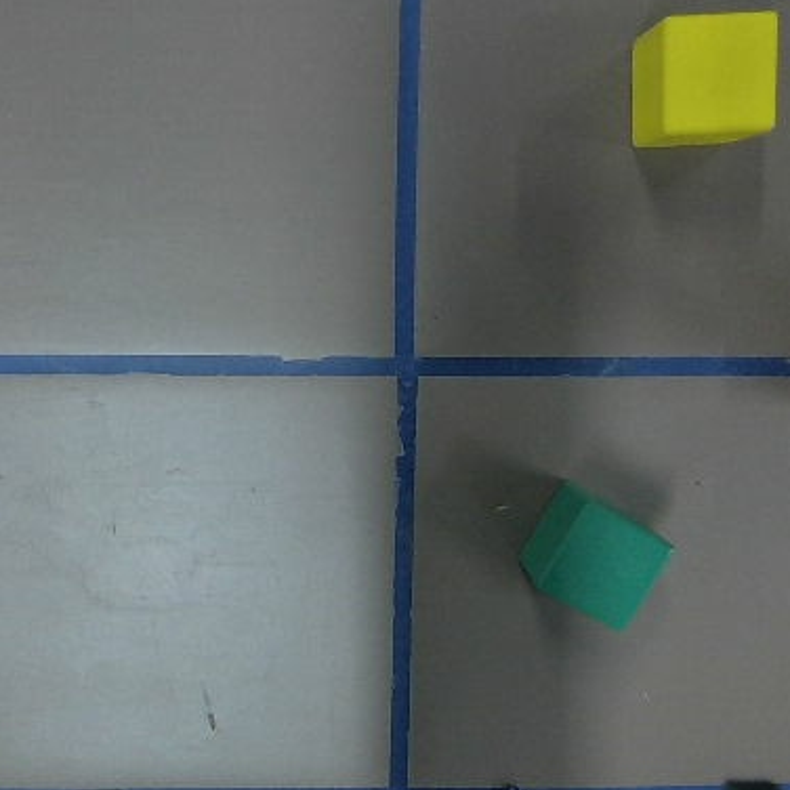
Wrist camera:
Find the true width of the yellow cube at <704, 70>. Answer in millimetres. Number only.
62
